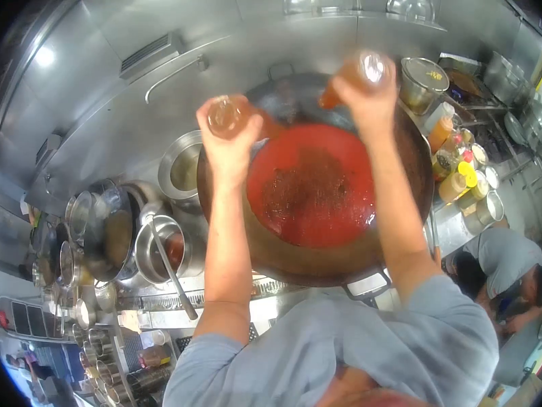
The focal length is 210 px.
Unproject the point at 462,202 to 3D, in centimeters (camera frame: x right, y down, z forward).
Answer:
(79.5, -0.8, 59.1)

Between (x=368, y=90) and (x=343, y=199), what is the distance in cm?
40.5

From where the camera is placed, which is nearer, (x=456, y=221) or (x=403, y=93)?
(x=456, y=221)

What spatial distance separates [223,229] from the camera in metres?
0.327

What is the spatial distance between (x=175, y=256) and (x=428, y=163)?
98.6 centimetres

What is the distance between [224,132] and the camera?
271mm

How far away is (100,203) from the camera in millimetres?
795

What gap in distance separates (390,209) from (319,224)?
0.287m

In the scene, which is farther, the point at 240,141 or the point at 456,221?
the point at 456,221

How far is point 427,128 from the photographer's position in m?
0.706

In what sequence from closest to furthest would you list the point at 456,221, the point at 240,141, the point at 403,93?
1. the point at 240,141
2. the point at 456,221
3. the point at 403,93

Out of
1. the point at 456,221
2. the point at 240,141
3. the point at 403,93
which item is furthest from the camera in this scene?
the point at 403,93

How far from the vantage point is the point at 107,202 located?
0.799 meters

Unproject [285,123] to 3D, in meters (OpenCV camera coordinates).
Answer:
(0.050, -0.282, 0.693)

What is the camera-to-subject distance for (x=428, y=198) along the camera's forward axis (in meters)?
0.423

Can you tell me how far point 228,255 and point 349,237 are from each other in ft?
1.176

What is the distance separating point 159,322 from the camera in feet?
2.213

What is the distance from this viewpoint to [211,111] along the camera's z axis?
10.40 inches

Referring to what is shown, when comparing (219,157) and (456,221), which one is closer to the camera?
(219,157)

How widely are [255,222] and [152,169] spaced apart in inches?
35.96

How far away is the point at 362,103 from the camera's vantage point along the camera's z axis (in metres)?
0.234

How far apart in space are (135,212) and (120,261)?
0.242 meters

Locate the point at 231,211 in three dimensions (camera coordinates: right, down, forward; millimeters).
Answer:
(-64, 13, 331)
